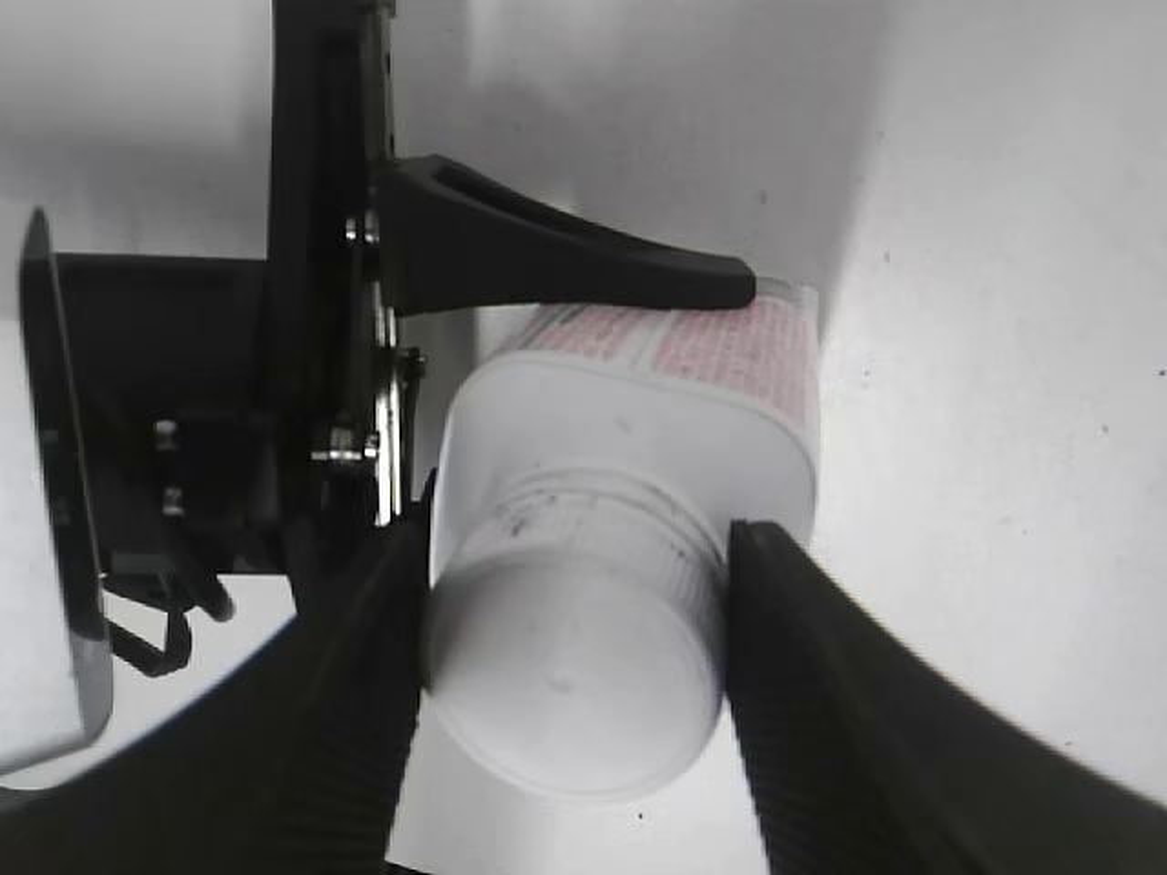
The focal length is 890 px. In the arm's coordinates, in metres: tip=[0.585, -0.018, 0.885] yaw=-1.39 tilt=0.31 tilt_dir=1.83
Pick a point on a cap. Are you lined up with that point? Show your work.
Cap: pixel (568, 680)
Where the gripper would land: (579, 591)
Error right in the image ≈ 0.003 m
Error up in the image ≈ -0.001 m
Image right, in the arm's axes = (cos(yaw), sin(yaw)) = (cos(-1.39), sin(-1.39)) = (0.180, -0.984)
Image up, in the arm's axes = (-sin(yaw), cos(yaw)) = (0.984, 0.180)
Move = error right × image right + error up × image up = 0.003 × (0.180, -0.984) + (-0.001) × (0.984, 0.180) = (0.000, -0.003) m
Goal = tip + move = (0.585, -0.018) + (0.000, -0.003) = (0.585, -0.021) m
Distance to move = √(0.000² + (-0.003)²) = 0.003 m
Lined up (within 0.02 m)? 0.003 < 0.02, so yes
